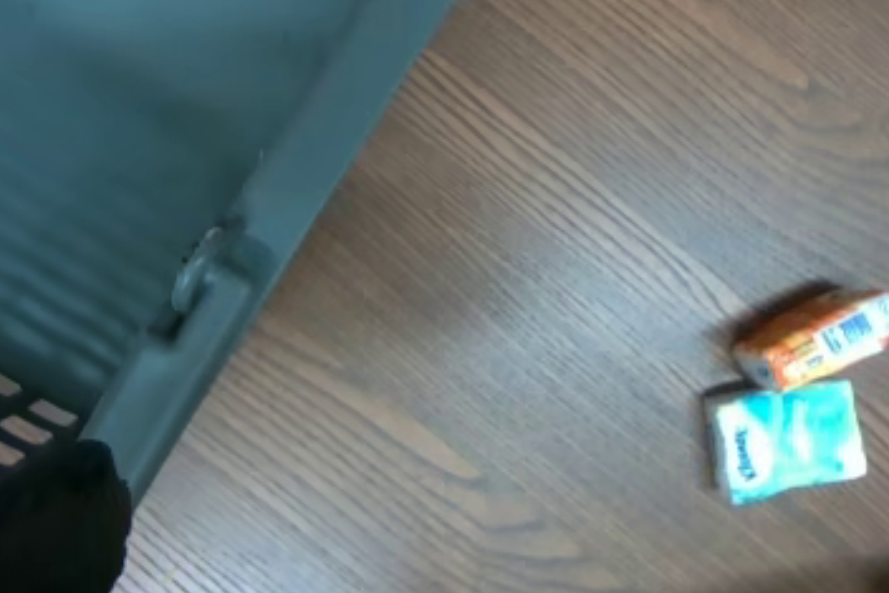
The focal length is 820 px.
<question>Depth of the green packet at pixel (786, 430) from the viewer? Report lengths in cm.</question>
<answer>42.6</answer>
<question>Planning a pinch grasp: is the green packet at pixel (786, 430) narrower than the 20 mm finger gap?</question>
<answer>Nope.</answer>
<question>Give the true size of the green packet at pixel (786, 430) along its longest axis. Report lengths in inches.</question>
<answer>3.0</answer>
